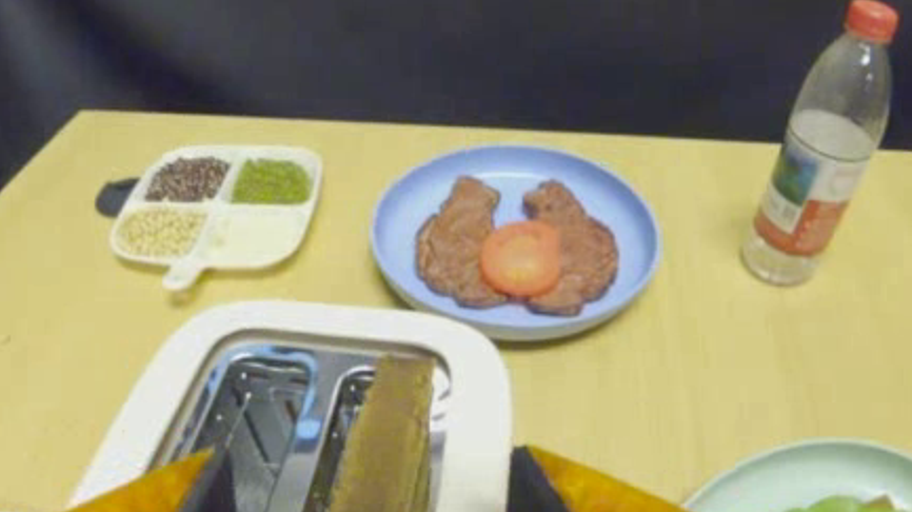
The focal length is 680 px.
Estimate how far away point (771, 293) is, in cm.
43.3
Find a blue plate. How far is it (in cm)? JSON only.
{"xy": [508, 167], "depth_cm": 56.6}
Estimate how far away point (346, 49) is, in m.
0.76
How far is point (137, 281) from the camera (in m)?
0.49
